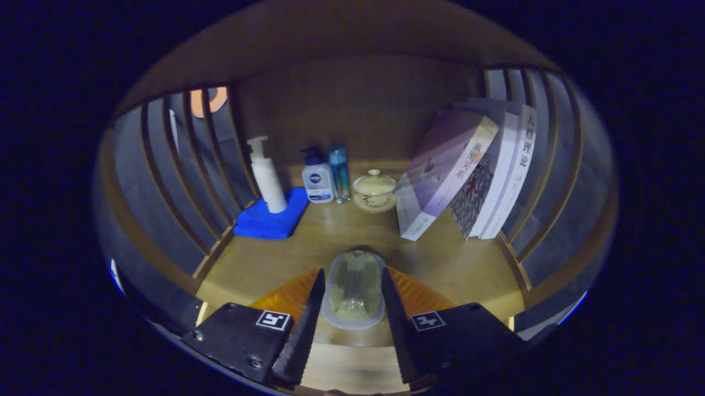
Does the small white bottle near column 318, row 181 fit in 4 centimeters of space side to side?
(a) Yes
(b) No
b
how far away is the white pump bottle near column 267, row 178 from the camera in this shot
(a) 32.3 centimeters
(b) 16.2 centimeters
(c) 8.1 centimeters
a
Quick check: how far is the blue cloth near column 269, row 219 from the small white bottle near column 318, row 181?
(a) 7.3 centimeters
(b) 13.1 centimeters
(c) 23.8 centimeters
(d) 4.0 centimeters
b
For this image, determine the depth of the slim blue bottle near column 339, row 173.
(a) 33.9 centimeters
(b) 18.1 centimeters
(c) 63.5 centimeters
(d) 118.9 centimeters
a
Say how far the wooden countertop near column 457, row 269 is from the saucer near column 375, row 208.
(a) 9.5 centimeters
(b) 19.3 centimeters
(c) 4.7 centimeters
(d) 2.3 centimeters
b
